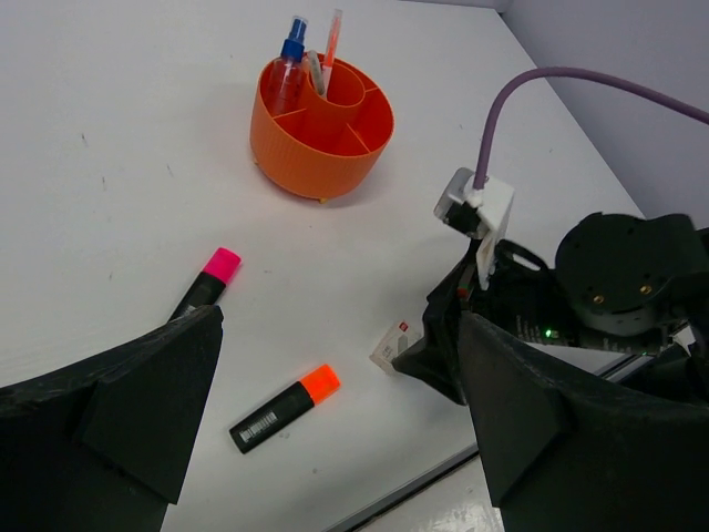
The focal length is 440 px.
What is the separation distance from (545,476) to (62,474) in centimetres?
8.4

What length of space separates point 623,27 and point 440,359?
75.4 cm

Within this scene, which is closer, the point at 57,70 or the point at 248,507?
the point at 248,507

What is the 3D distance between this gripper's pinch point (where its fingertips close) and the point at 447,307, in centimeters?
17.1

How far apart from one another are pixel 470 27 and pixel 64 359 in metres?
0.86

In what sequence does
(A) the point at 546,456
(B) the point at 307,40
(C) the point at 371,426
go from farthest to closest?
(B) the point at 307,40 > (C) the point at 371,426 > (A) the point at 546,456

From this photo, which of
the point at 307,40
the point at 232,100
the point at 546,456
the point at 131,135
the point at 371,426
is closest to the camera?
the point at 546,456

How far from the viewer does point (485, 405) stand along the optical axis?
0.378 ft

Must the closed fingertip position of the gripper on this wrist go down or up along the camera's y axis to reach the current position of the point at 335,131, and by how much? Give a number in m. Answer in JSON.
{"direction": "up", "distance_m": 0.160}

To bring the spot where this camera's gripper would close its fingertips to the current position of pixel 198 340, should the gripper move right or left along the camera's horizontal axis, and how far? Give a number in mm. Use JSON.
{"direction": "left", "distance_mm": 40}

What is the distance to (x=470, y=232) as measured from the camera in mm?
300

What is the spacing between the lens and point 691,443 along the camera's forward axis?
0.05m

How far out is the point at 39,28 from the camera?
1.586ft

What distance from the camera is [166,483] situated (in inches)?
4.29

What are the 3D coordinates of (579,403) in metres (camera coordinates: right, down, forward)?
(0.036, 0.021, 0.069)

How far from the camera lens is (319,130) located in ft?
1.46

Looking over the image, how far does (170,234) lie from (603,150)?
0.79 m

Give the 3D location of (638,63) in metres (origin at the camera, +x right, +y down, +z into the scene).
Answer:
(0.489, -0.355, 0.740)

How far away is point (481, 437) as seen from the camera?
0.12 meters

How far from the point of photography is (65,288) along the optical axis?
0.37 metres

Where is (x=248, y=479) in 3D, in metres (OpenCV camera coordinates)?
(-0.087, 0.173, 0.357)

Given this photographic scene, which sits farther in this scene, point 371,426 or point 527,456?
point 371,426

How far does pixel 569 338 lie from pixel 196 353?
0.859ft

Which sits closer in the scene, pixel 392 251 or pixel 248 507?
pixel 248 507

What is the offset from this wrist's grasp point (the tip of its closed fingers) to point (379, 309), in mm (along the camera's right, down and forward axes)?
(33, 26, 325)

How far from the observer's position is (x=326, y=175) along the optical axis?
0.45 metres

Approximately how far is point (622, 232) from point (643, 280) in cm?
2.9
